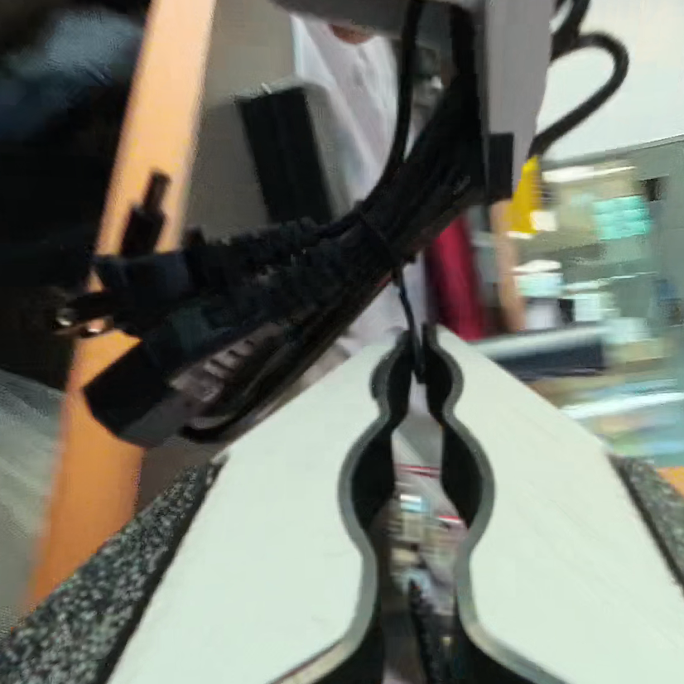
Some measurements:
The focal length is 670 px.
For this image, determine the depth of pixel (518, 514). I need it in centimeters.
The depth is 8.2 cm.
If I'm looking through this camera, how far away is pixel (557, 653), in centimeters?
Maybe 6.3 cm.
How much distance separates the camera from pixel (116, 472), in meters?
It's 0.210 m away.
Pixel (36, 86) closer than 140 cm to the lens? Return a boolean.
true
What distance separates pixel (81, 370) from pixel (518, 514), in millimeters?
About 178 mm.
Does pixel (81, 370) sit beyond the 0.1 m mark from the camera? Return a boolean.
true
